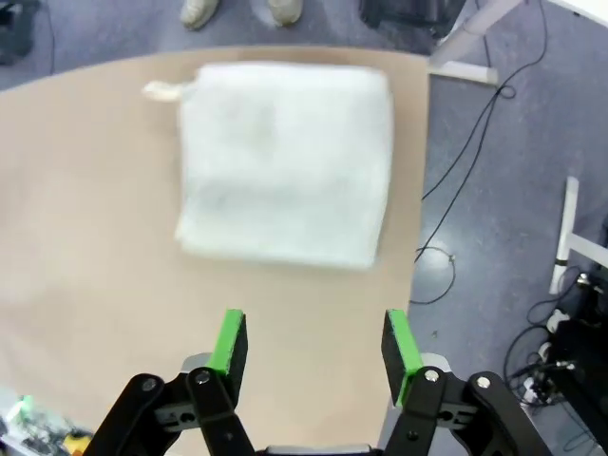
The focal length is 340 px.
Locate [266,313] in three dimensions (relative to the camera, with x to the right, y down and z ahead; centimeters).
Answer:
(-4.4, 8.8, 38.0)

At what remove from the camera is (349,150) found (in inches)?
10.90

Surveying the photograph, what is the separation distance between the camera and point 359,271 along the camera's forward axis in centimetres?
35.7

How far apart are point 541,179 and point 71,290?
1.473 meters

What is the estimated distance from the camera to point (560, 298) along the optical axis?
121.2 cm

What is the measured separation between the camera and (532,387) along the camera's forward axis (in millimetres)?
1241

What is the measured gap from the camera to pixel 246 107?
27.1 cm

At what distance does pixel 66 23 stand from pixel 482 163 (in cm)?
193.4

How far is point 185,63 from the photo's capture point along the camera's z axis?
32.1 centimetres

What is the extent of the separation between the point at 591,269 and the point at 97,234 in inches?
68.93

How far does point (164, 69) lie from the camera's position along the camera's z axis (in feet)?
1.063

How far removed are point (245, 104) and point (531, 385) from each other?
1.676 m

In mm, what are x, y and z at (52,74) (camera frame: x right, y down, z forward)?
(-1197, -759, 1184)

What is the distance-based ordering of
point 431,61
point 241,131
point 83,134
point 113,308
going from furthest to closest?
point 431,61
point 113,308
point 83,134
point 241,131

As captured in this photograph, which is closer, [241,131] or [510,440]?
[510,440]

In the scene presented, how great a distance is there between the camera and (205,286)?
14.94 inches

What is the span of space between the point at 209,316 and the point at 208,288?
0.037 metres

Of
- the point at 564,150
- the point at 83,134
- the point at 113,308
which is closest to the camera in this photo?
the point at 83,134

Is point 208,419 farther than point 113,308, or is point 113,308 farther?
point 113,308

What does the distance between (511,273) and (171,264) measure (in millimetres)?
1301

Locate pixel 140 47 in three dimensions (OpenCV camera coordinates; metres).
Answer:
(-0.668, -0.759, 1.134)

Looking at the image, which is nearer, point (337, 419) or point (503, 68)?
point (337, 419)

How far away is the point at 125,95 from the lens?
0.334 m
